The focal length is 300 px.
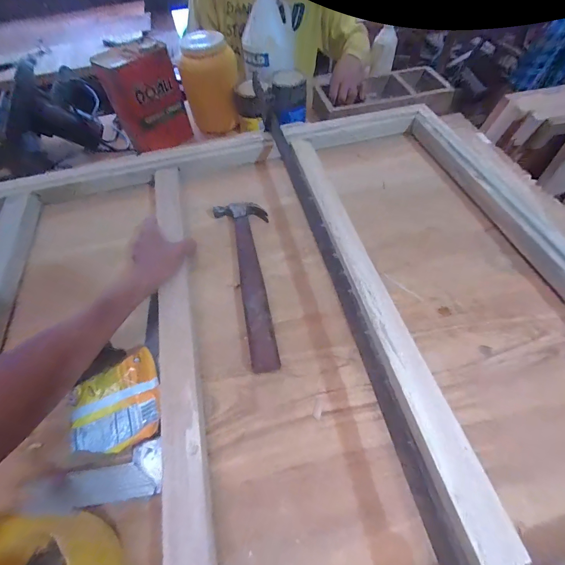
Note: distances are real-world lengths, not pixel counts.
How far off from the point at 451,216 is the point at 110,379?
62.2cm

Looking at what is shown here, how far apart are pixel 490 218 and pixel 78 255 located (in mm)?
748

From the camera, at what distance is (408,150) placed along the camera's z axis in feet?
2.285

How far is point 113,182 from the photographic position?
62.5 cm

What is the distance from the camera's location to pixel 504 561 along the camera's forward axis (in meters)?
0.281

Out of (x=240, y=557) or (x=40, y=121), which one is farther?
(x=40, y=121)

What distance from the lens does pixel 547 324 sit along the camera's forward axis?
1.472 ft

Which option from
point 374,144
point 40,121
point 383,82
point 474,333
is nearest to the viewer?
point 474,333

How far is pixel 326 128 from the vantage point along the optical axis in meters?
0.677

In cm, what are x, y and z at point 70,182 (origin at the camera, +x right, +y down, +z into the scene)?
(-42.3, -19.9, 60.0)

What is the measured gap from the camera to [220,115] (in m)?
0.873

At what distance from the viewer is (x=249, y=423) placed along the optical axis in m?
0.392

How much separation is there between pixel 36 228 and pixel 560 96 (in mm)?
2117

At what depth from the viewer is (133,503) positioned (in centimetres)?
34.9

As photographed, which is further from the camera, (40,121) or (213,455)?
(40,121)

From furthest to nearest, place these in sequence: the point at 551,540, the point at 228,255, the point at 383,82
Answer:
the point at 383,82
the point at 228,255
the point at 551,540

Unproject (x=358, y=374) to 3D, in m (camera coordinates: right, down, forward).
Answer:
(0.105, 0.128, 0.417)

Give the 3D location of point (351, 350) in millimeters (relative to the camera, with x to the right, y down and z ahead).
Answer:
(100, 98, 435)

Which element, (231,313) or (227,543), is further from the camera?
(231,313)

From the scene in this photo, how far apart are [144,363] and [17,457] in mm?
181

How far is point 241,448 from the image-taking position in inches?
14.75

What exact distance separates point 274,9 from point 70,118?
0.644 m

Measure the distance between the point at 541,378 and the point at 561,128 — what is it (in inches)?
57.38
